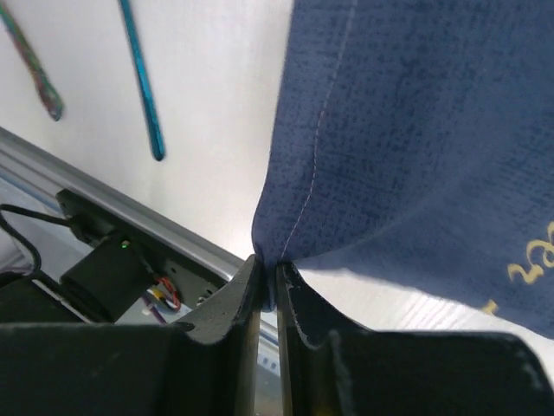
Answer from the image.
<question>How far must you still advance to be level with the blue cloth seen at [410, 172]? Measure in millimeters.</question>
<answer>Measured along the approach axis, the fingertips are short of the blue cloth seen at [410, 172] by 16 millimeters.</answer>
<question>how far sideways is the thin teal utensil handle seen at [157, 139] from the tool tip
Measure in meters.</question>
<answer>Measured left/right from the fingertips, the thin teal utensil handle seen at [157, 139] sits 0.075 meters left.</answer>
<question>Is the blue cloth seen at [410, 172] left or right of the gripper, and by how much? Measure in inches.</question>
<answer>Centering the tool tip on the blue cloth seen at [410, 172] calls for a sideways translation of 2.2 inches right.</answer>
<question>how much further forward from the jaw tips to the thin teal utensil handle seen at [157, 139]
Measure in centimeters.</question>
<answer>Along where the gripper points, the separation between its tips and the thin teal utensil handle seen at [157, 139] is 9.9 centimeters.</answer>
